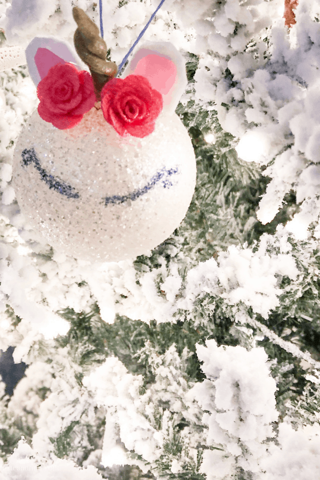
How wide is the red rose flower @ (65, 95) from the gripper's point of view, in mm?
That'd be about 27 mm.

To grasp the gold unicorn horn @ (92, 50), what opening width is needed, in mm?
About 12 mm, judging by the image.

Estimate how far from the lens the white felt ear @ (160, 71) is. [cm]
It's 18.5 cm away.

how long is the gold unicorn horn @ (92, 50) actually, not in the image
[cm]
I'd put the gold unicorn horn @ (92, 50) at 4.0 cm.

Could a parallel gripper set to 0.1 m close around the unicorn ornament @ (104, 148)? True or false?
true

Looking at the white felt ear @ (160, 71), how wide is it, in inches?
I'd estimate 1.1 in.

